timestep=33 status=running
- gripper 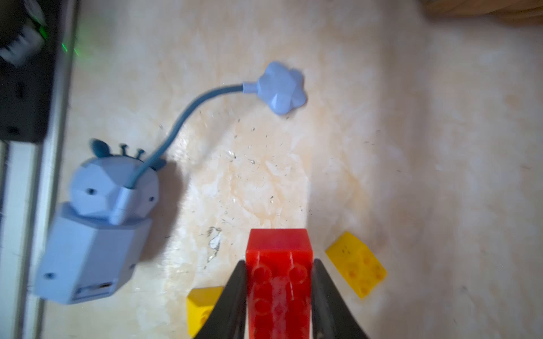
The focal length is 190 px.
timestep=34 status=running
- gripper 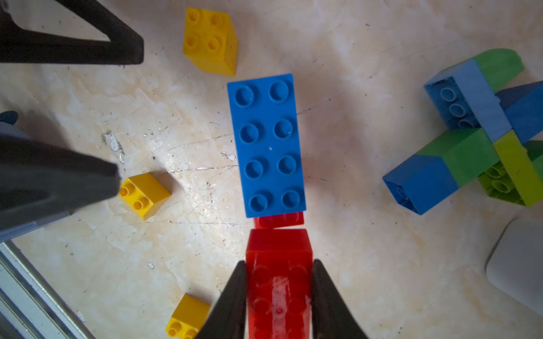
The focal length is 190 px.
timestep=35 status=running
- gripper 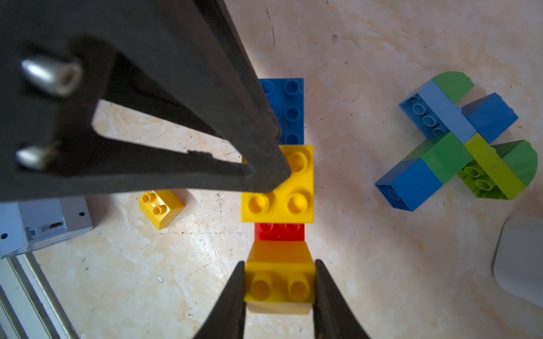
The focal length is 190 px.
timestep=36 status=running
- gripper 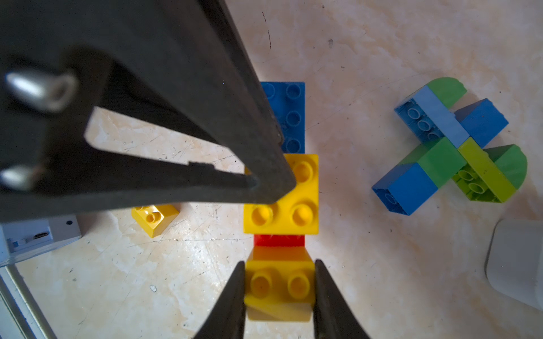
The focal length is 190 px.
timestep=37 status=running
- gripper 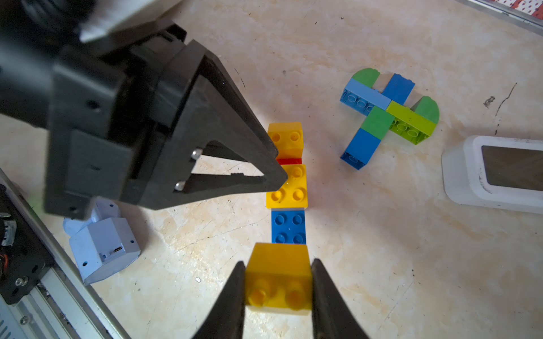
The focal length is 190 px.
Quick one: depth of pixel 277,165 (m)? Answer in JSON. {"answer_m": 0.121}
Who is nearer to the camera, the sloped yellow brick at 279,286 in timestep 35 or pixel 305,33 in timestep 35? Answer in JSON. {"answer": "sloped yellow brick at 279,286 in timestep 35"}
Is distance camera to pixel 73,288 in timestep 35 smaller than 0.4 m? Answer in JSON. {"answer": true}
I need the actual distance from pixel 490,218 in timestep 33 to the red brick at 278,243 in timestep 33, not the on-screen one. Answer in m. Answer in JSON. {"answer_m": 0.263}
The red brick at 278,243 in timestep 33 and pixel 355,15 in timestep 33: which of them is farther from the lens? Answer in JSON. {"answer": "pixel 355,15 in timestep 33"}
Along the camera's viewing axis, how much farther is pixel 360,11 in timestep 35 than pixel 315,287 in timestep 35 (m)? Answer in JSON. {"answer_m": 0.147}
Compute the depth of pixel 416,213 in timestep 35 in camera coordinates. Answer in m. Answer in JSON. {"answer_m": 0.208}
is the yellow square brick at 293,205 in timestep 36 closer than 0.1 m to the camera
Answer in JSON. {"answer": true}
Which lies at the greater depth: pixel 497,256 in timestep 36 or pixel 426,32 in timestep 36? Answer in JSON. {"answer": "pixel 426,32 in timestep 36"}
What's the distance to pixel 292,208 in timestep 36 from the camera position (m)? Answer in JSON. {"answer_m": 0.077}
